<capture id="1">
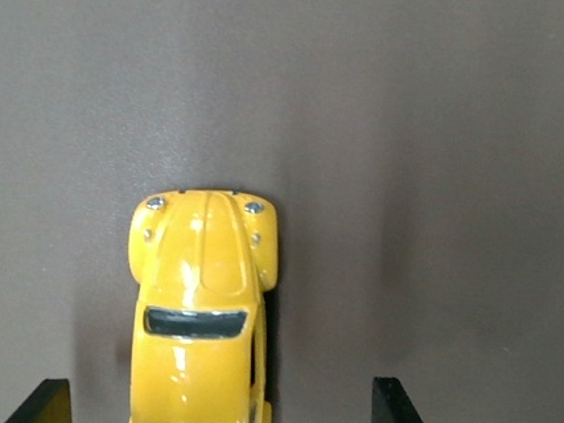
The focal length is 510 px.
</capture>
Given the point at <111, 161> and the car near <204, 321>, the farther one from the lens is the point at <111, 161>.
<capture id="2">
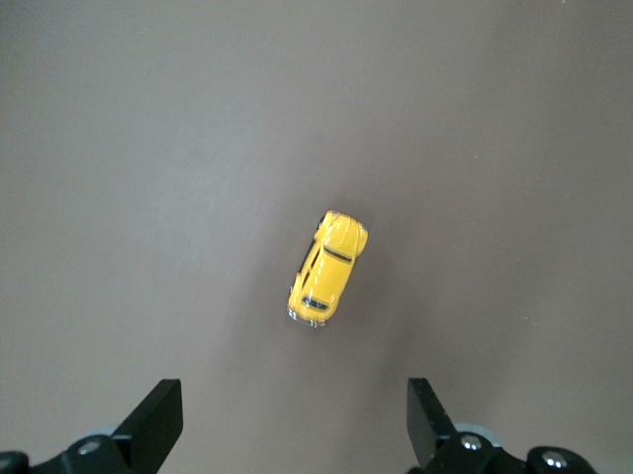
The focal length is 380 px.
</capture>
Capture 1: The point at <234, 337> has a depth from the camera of 14 cm.
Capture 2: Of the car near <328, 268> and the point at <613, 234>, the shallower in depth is the car near <328, 268>.
